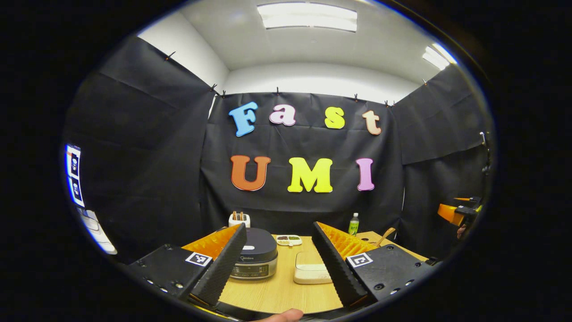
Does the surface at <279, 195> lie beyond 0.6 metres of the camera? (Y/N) Y
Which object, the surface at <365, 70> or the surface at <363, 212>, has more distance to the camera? surface at <365, 70>
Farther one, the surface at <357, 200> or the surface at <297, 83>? surface at <297, 83>
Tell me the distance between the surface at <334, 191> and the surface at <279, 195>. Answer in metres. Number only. 0.405
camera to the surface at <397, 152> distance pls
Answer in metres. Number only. 0.932
